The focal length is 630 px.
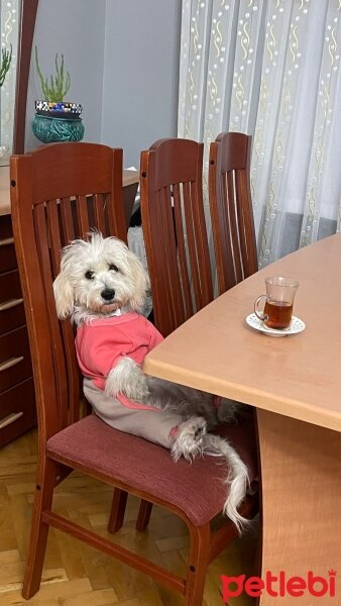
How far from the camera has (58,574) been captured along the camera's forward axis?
1.59 metres

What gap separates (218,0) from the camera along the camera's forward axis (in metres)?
2.57

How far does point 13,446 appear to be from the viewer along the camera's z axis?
2.11 metres

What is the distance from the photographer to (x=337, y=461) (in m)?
1.24

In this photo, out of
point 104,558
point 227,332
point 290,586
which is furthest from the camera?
point 104,558

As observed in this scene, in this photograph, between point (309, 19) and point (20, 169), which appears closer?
point (20, 169)

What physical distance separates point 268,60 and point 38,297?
1.71 meters

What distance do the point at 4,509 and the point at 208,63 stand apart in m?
1.91

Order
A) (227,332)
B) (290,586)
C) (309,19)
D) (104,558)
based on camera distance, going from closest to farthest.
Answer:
1. (227,332)
2. (290,586)
3. (104,558)
4. (309,19)

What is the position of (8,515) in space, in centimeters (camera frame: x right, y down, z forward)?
(-46, 60, 179)

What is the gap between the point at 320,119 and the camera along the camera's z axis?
8.10ft

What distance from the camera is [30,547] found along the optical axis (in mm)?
1436

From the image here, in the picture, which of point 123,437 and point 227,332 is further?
point 123,437

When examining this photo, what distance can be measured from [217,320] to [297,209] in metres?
1.58

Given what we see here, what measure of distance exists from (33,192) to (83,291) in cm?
26

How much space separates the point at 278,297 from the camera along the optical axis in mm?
1141

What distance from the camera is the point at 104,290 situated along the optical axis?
4.57 feet

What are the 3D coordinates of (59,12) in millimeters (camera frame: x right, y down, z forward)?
(-486, -1264, 2758)

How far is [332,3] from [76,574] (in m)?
2.12

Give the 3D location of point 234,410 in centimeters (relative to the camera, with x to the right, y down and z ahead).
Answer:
(15, 25, 147)

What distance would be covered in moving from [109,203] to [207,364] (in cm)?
66

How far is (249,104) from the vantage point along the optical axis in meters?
2.62

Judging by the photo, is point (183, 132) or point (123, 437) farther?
point (183, 132)
